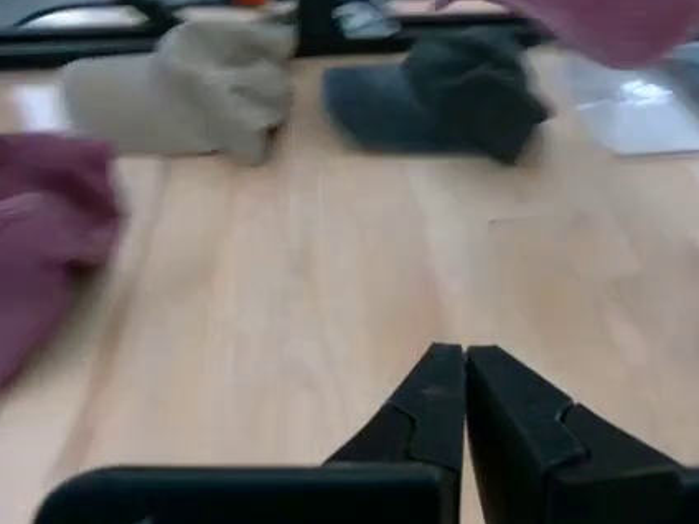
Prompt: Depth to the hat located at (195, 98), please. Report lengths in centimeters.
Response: The hat located at (195, 98) lies at roughly 41.7cm from the camera.

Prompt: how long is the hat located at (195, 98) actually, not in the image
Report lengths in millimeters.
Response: End to end, the hat located at (195, 98) spans about 182mm.

